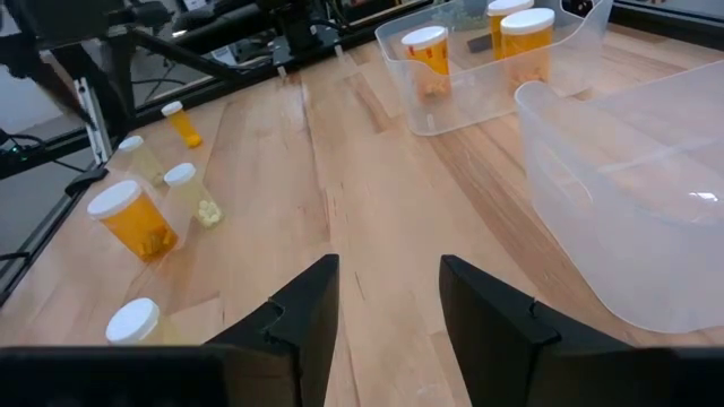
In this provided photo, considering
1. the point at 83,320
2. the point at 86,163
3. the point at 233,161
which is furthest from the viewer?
the point at 86,163

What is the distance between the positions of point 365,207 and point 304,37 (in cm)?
46.7

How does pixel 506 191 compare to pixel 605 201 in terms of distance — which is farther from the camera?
pixel 506 191

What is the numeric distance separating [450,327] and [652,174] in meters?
0.23

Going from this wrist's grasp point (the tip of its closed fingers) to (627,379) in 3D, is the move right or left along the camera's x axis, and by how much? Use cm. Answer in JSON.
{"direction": "right", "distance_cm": 2.1}

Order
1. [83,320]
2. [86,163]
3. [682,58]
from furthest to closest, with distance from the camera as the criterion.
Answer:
1. [86,163]
2. [682,58]
3. [83,320]

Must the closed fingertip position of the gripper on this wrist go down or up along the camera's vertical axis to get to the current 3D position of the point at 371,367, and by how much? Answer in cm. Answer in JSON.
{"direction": "down", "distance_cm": 7.1}

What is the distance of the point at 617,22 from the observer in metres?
0.43

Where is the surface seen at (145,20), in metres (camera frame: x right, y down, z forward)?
(-0.211, -0.182, 0.357)

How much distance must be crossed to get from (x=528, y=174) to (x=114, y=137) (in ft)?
2.25

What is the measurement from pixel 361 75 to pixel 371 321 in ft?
1.39

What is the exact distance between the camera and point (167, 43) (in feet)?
2.02

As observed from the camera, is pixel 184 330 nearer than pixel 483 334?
No

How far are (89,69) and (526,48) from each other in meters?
0.66

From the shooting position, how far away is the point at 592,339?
0.06 metres

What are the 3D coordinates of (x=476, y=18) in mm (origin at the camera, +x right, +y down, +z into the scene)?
(161, -257, 500)

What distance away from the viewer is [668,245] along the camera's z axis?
0.14 metres

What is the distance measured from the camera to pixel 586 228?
182 mm

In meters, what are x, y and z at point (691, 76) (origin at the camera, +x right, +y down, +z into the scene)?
(0.215, -0.084, 0.236)

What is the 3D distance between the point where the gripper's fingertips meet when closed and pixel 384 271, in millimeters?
144

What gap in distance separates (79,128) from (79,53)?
18.8 centimetres

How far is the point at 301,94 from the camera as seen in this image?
1.846ft

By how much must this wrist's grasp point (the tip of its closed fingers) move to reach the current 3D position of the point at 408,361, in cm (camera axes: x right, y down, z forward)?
(1.6, 6.6, 8.9)

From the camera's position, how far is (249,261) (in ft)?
0.99

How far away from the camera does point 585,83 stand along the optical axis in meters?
0.34

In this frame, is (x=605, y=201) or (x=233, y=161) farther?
(x=233, y=161)

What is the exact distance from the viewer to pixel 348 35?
65.9 cm
